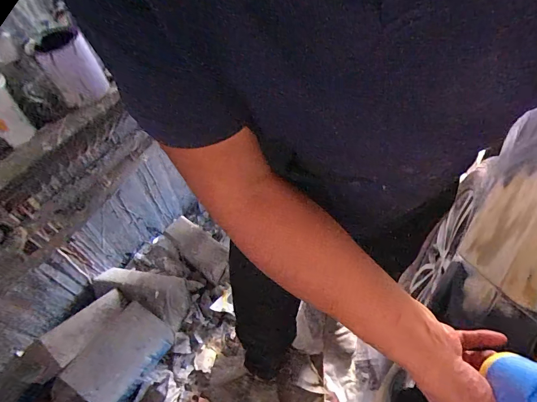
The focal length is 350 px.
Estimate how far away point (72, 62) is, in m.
0.685
